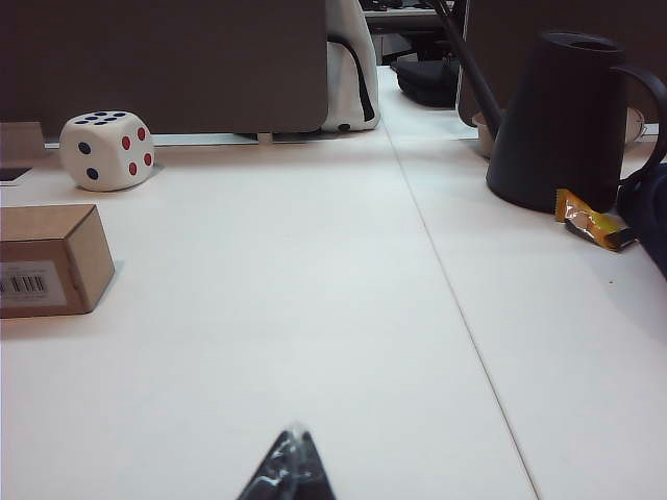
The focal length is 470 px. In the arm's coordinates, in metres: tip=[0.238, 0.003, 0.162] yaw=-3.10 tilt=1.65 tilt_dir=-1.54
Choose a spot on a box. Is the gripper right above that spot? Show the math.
Box: pixel (56, 265)
Where the gripper would land: below the picture
Offset right in the picture ≈ -0.207 m
Offset up in the picture ≈ 0.239 m
Picture right, in the arm's axes = (cos(yaw), sin(yaw)) = (cos(-3.10), sin(-3.10)) = (-0.999, -0.042)
Picture up, in the arm's axes = (-sin(yaw), cos(yaw)) = (0.042, -0.999)
Move = offset right × picture right + offset up × picture up = -0.207 × (-0.999, -0.042) + 0.239 × (0.042, -0.999) = (0.217, -0.230) m
Goal = tip + move = (0.238, 0.003) + (0.217, -0.230) = (0.455, -0.227) m
Distance to move = √(0.217² + (-0.230)²) = 0.316 m
Lined up (within 0.02 m)? 0.316 ≥ 0.02, so no
